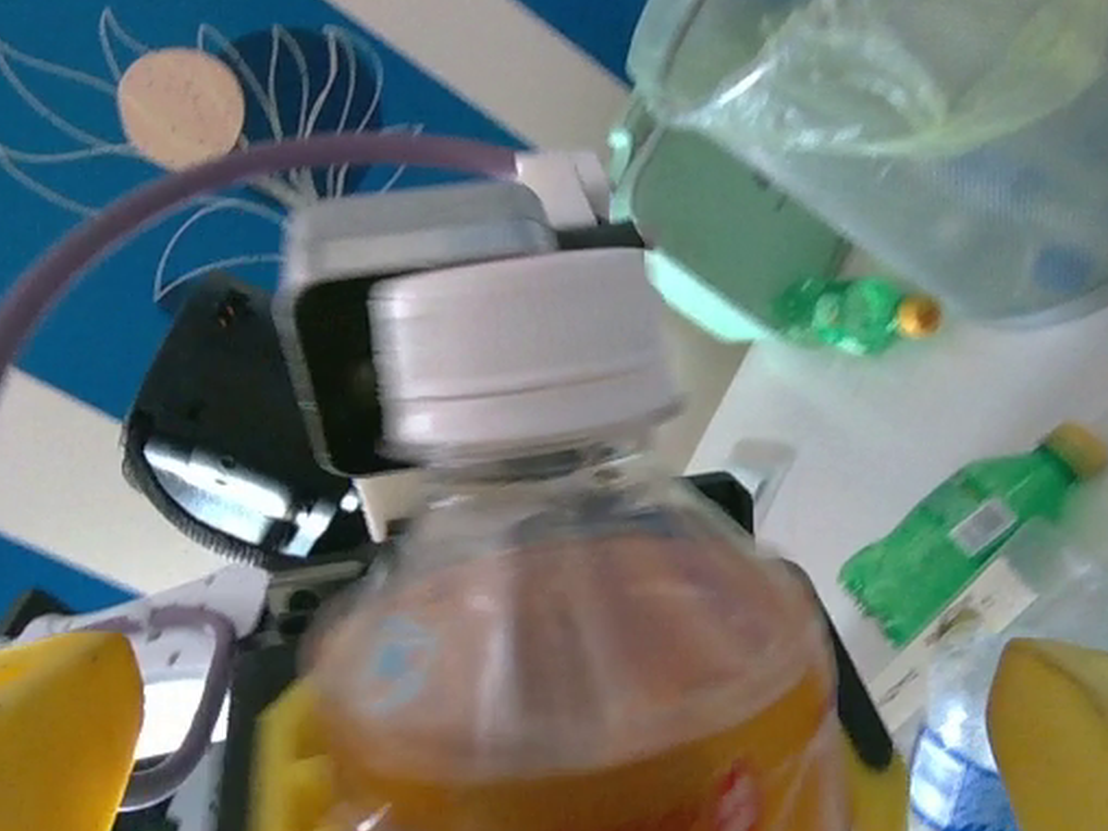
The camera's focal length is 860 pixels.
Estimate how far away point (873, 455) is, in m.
0.64
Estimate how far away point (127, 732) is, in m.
0.09
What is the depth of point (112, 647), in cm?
9.0
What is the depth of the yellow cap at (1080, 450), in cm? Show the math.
True size ≈ 3.3 cm
Edge pixels: (1056, 427), (1100, 469)
Size in pixels = √((1100 − 1056)² + (469 − 427)²) = 61 px
Distance from the camera = focal length × true size / size in pixels = 860 × 3.3 / 61 = 46.5 cm
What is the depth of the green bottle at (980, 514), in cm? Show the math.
True size ≈ 16.1 cm
Edge pixels: (864, 613), (1084, 427)
Size in pixels = √((1084 − 864)² + (613 − 427)²) = 288 px
Distance from the camera = focal length × true size / size in pixels = 860 × 16.1 / 288 = 48.1 cm
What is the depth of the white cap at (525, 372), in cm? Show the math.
True size ≈ 2.1 cm
Edge pixels: (510, 259), (536, 445)
Size in pixels = √((536 − 510)² + (445 − 259)²) = 188 px
Distance from the camera = focal length × true size / size in pixels = 860 × 2.1 / 188 = 9.6 cm
